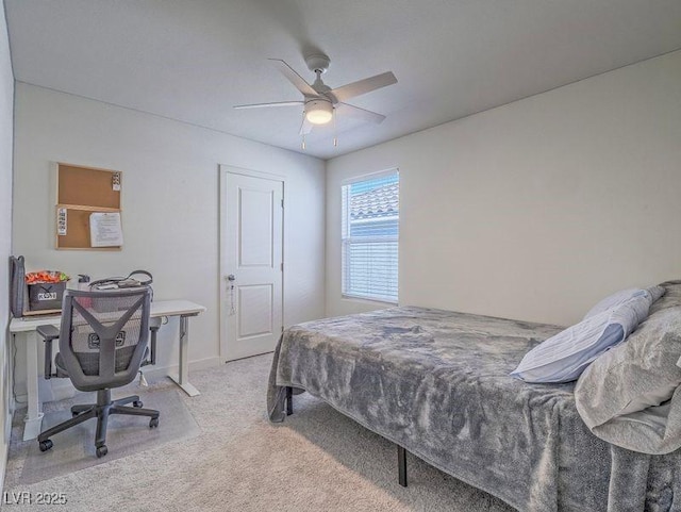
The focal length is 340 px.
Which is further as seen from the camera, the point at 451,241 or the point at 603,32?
the point at 451,241

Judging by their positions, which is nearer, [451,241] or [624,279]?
[624,279]

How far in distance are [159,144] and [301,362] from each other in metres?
2.51

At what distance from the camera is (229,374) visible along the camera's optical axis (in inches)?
136

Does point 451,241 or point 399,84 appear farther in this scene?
point 451,241

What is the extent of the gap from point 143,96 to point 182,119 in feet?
1.71

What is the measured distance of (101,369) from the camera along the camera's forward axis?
2.10 m

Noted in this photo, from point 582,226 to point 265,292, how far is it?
322 centimetres

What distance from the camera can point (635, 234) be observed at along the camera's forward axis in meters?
2.37

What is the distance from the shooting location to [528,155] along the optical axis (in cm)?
290

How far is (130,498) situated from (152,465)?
27 centimetres

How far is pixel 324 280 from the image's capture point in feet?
15.8

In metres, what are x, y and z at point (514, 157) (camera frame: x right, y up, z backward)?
(1.51, 0.86, -2.99)

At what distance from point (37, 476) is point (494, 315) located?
131 inches

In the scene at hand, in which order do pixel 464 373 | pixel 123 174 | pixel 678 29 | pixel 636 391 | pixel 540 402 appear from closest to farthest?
pixel 636 391 → pixel 540 402 → pixel 464 373 → pixel 678 29 → pixel 123 174

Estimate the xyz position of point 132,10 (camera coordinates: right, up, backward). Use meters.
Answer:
(-1.13, 1.34, -1.87)

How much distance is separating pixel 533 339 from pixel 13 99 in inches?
160

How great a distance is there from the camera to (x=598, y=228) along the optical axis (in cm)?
254

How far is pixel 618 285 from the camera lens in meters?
2.44

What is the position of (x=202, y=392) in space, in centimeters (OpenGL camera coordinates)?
(-120, -119, -300)

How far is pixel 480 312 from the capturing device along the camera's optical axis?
3.21 meters

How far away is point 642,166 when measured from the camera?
2.35 m

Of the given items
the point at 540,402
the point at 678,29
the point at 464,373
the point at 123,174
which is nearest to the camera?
the point at 540,402
